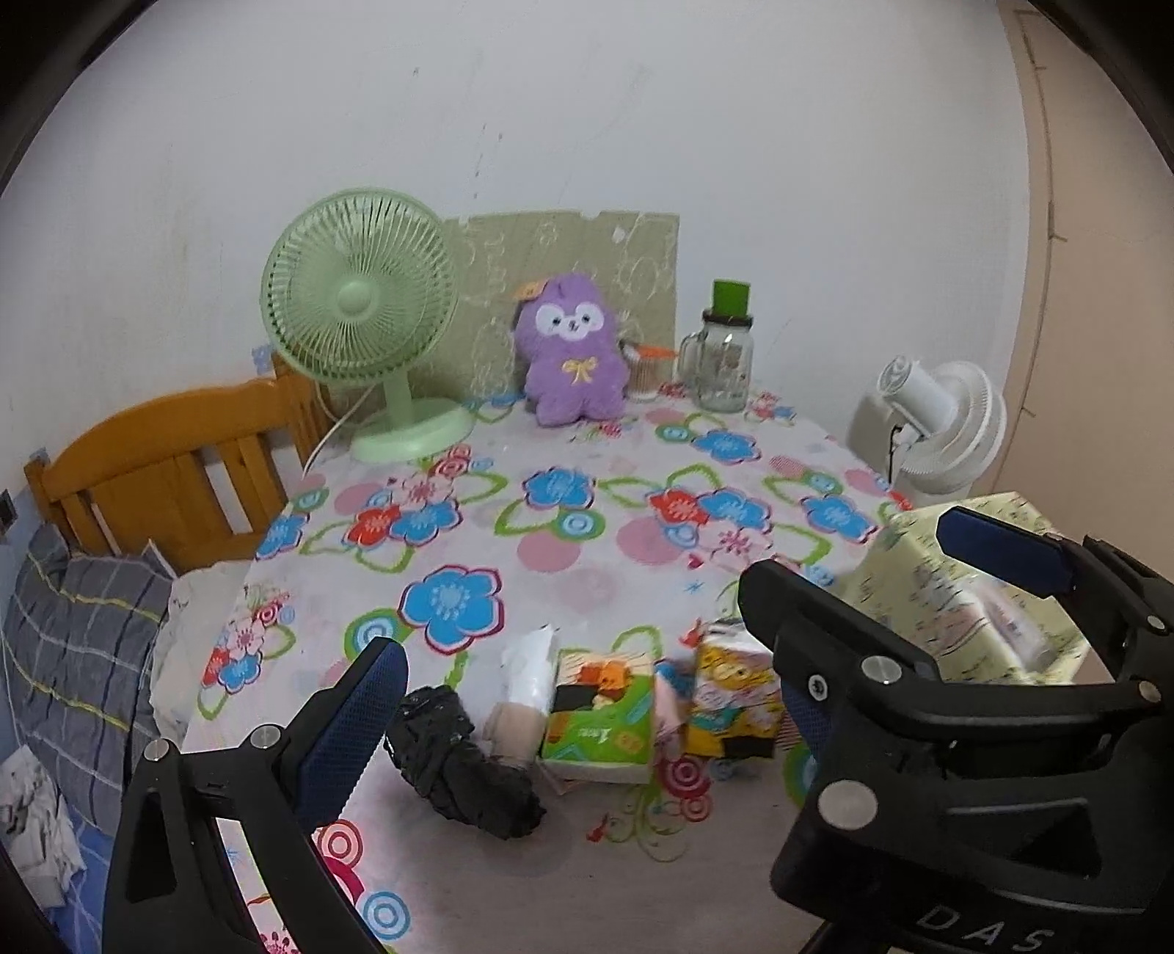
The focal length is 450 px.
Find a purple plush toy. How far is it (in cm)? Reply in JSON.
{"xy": [564, 332], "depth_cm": 54.4}
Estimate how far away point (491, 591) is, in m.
0.332
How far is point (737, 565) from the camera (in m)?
0.352
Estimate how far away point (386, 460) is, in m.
0.505
